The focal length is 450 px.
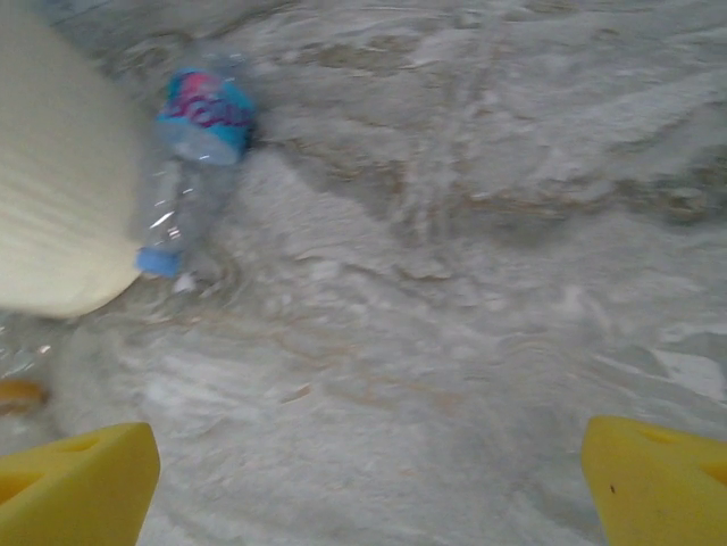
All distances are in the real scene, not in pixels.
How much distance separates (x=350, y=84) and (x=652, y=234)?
26.0cm

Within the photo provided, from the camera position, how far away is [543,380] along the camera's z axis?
258 millimetres

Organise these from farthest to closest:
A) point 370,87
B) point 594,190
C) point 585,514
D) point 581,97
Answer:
point 370,87
point 581,97
point 594,190
point 585,514

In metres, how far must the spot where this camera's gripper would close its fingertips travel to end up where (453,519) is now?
0.197

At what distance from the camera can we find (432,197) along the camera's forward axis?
1.051 ft

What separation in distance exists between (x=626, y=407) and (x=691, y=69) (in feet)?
0.718

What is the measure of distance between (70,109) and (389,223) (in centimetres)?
24.0

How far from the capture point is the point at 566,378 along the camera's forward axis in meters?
0.254

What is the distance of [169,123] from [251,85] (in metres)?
0.112

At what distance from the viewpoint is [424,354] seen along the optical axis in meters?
0.287

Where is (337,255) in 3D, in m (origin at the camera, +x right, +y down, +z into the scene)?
(-0.020, -0.014, 0.333)

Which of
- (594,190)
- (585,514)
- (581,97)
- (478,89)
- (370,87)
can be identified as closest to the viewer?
(585,514)

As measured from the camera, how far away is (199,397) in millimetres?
338

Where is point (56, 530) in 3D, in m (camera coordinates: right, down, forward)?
(-0.046, 0.038, 0.065)

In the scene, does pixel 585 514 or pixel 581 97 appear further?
pixel 581 97

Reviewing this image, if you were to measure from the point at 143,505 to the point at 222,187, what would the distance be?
0.342 metres

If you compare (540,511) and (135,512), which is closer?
(135,512)

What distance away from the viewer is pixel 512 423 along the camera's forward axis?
0.257 meters

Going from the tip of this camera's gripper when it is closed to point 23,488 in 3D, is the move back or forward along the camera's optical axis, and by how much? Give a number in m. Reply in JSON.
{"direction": "back", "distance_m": 0.023}

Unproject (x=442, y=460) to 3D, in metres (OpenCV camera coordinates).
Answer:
(0.046, 0.111, 0.264)

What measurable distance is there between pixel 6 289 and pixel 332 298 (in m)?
0.247

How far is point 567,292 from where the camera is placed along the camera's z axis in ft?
0.879

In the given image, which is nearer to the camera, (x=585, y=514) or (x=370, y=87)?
(x=585, y=514)

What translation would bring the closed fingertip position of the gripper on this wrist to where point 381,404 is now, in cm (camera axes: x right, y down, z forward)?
(0.9, 4.9, 19.4)

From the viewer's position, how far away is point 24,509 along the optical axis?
0.061 meters

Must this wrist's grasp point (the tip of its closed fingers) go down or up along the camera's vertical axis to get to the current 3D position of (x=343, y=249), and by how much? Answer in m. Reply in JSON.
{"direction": "up", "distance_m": 0.053}

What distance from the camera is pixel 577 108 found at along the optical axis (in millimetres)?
302
